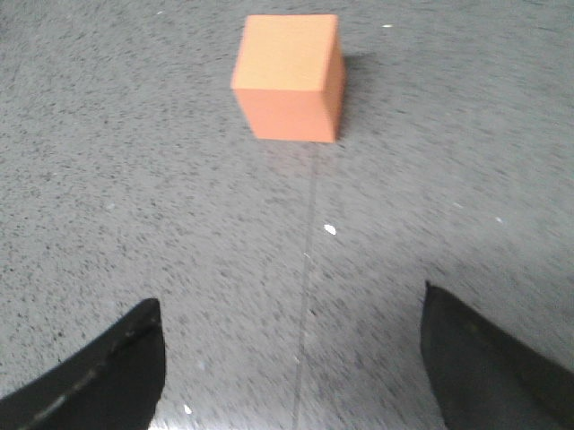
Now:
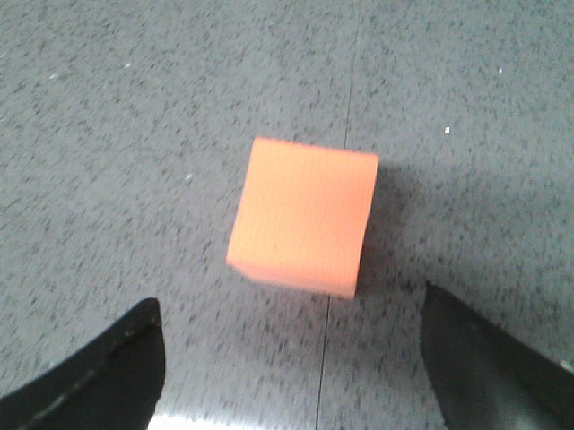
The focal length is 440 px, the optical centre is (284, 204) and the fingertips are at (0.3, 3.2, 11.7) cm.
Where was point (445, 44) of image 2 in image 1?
out of view
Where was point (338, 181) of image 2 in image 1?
[308, 33]
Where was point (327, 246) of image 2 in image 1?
[304, 72]
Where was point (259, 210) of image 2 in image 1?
[255, 55]
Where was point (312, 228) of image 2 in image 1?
[292, 62]
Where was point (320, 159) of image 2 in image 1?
[294, 21]
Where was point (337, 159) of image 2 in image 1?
[306, 20]
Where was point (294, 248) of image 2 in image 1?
[280, 75]
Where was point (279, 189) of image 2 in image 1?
[267, 41]
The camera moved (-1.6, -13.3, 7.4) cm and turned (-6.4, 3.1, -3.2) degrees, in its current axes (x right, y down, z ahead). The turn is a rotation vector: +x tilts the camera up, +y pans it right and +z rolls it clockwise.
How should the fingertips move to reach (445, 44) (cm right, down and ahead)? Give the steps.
Match in image 1: out of view, so can't triangulate
Depth ≈ 29.1 cm
Right of the camera ≈ 10.5 cm
Down from the camera ≈ -10.5 cm
Offset = (right, down, depth) − fingertips = (10.5, -10.5, 29.1) − (0.3, 3.2, 11.7) = (10.2, -13.7, 17.4) cm
Between the fingers? no
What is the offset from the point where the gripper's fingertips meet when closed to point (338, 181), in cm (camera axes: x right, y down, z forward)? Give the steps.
Match in image 1: (308, 33)
Lens distortion: small
With the camera's turn undone = (308, 33) rotated by (6.4, -3.1, 3.2) degrees = (296, -25)
Disparity in y = -25 − 181 = -206 px
Pixels from centre = -25 − 204 = -229 px
Depth = (focal length × move down − pixels from centre × move ahead) / disparity = (440 × (-13.3) − (-229) × 7.4) / (-206) = (-5852 − (-1694.6)) / (-206) = -4157.4 / (-206) = 20.2 cm
Right of the camera = (x − centre x) × depth / focal length = (338 − 284) × 20.2 / 440 = 2.5 cm
Down from the camera = (y − centre y) × depth / focal length = (181 − 204) × 20.2 / 440 = -1.1 cm
Offset = (right, down, depth) − fingertips = (2.5, -1.1, 20.2) − (0.3, 3.2, 11.7) = (2.2, -4.3, 8.5) cm
Between the fingers? no
